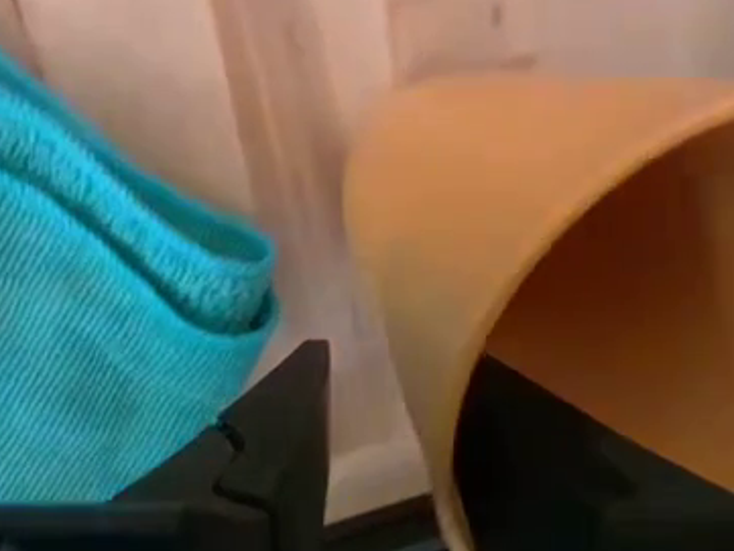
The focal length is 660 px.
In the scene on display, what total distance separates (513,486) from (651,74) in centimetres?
18.0

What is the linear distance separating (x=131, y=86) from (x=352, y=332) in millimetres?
103

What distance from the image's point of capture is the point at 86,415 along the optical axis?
18.4 centimetres

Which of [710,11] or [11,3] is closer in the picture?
[11,3]

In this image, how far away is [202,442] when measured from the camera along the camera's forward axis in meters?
0.070

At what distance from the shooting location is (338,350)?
22.1 centimetres

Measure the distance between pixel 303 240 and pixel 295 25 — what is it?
6.3 centimetres

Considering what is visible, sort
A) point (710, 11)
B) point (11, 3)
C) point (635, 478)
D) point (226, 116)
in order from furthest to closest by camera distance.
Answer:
point (710, 11) → point (226, 116) → point (11, 3) → point (635, 478)

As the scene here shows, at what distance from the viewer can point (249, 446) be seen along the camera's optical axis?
69 mm

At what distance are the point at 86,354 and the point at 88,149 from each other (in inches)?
2.22

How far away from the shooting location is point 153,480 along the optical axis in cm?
6.2

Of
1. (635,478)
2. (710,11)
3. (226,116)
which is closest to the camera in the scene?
(635,478)

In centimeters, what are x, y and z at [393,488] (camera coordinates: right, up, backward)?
(0.9, -8.0, -25.1)

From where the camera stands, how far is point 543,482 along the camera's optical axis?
0.070 m

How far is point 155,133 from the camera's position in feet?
0.579

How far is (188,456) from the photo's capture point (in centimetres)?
6.7

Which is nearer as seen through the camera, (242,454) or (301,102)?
(242,454)

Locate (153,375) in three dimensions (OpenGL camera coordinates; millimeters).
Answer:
(-61, -28, -185)

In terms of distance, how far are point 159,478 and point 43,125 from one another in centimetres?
12.5

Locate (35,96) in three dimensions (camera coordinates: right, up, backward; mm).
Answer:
(-83, 45, -158)

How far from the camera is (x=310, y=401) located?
0.269 ft

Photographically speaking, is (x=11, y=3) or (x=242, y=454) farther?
(x=11, y=3)
